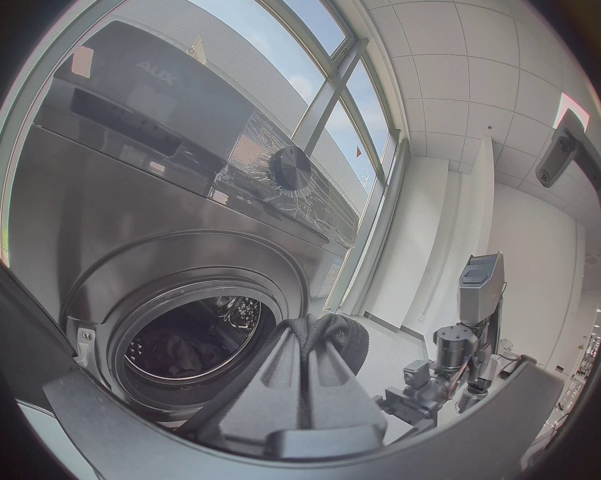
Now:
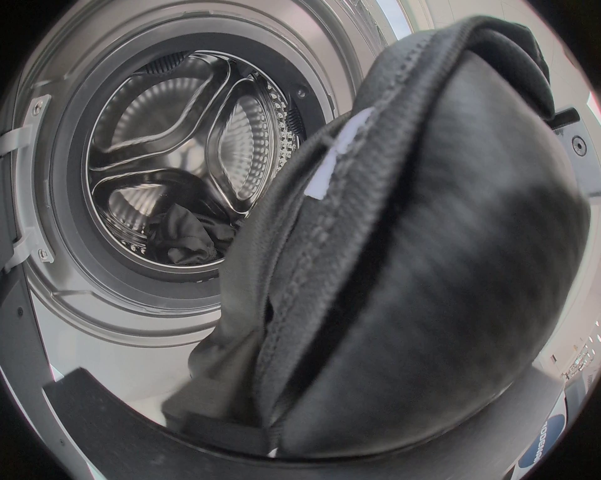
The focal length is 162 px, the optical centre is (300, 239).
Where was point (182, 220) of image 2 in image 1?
[177, 346]
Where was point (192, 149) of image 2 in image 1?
hidden
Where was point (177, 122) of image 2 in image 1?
hidden
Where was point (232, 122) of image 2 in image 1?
hidden
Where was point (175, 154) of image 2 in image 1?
hidden
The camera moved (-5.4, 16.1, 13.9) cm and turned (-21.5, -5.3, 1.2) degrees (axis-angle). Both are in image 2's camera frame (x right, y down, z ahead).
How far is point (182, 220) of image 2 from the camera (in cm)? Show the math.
Match in image 1: (177, 346)
Lens distortion: too large to triangulate
Estimated depth ≈ 23.1 cm
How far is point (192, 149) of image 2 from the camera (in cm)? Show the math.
Match in image 1: hidden, so can't triangulate
Estimated depth ≈ 29.2 cm
